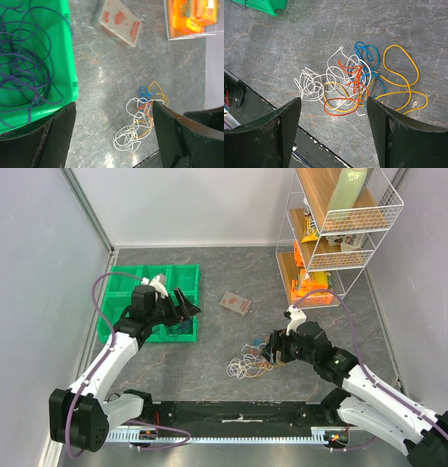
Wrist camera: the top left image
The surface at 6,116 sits 191 mm from the camera.
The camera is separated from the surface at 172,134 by 96 mm.
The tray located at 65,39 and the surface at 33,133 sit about 146 mm from each other.
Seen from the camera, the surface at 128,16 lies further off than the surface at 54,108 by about 103 mm.
